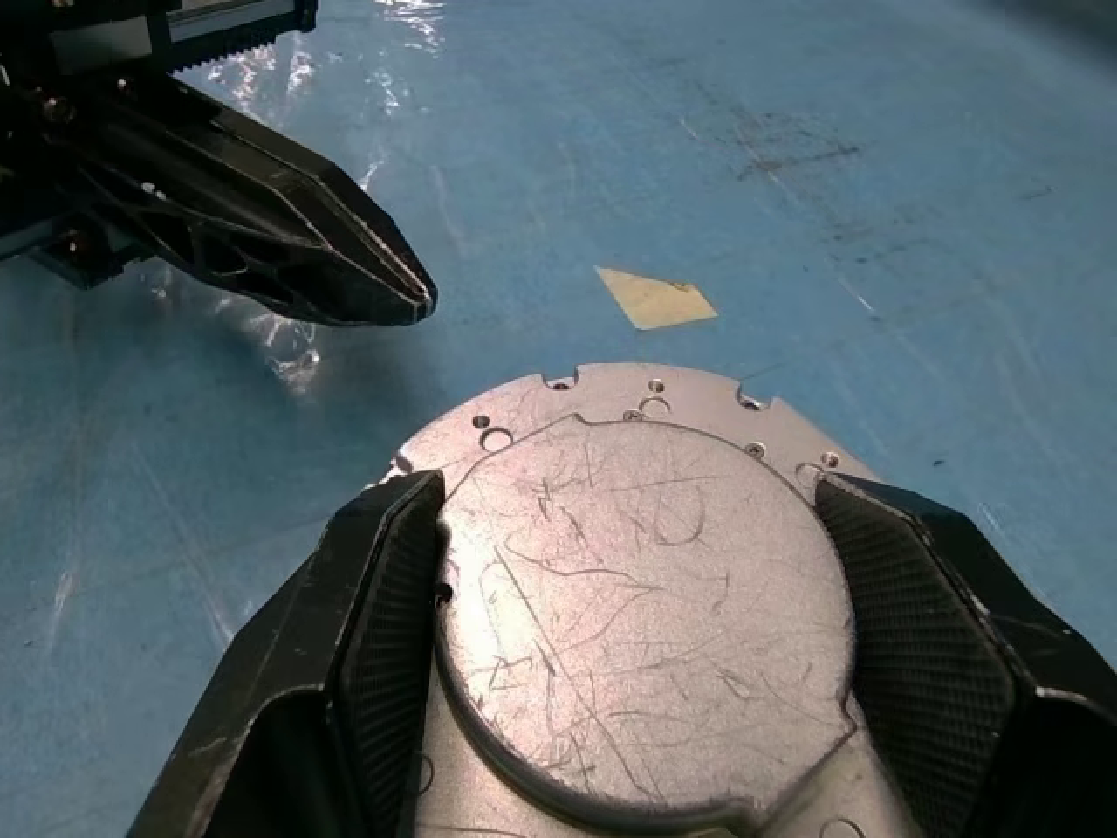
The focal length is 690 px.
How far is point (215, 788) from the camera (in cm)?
5.4
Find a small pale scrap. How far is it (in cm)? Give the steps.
Location: (657, 304)
Edge pixels: (615, 297), (714, 316)
Size in pixels = sqrt((714 - 615)^2 + (316 - 297)^2) = 101 px
Actual size ≈ 2.8 cm
Depth = focal length * actual size / size in pixels = 690 * 2.8 / 101 = 19.1 cm
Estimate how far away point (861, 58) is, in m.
0.299
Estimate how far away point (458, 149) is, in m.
0.235
